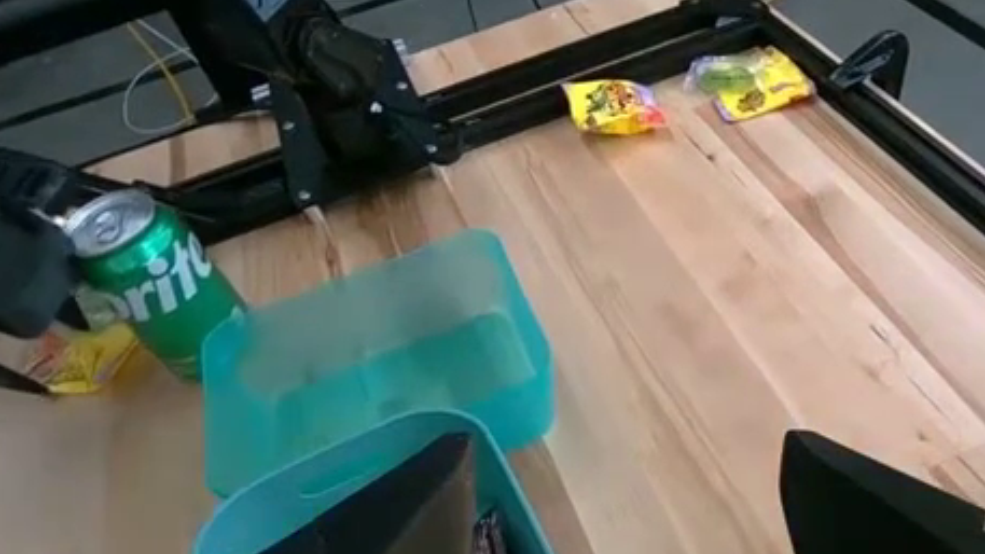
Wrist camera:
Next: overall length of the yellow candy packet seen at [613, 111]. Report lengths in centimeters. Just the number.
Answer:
7.3
